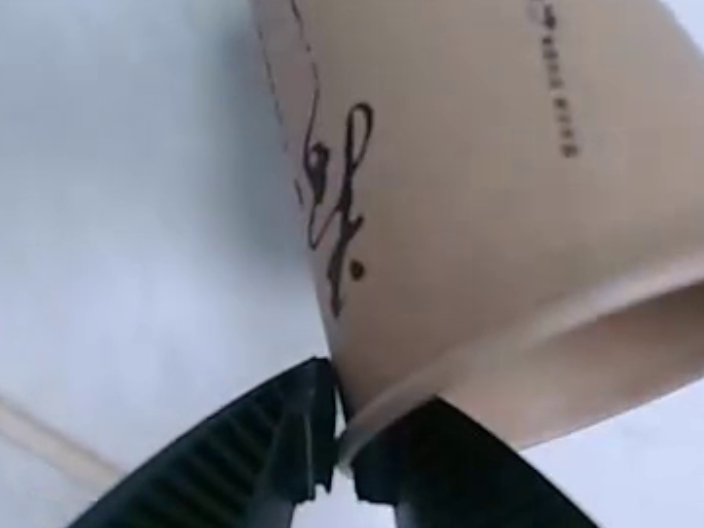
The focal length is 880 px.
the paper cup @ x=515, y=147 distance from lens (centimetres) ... 10.3
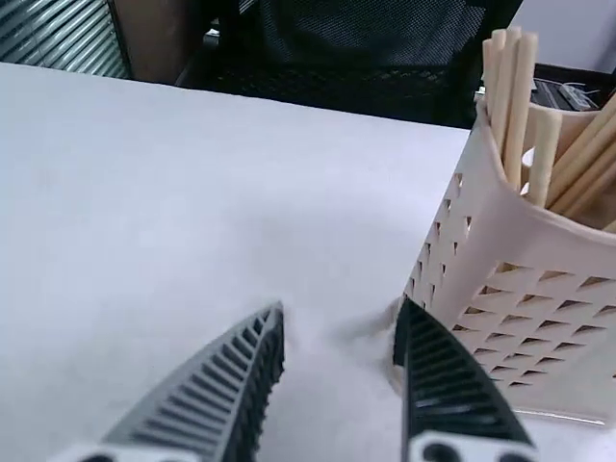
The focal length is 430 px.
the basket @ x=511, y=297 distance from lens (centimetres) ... 17.3
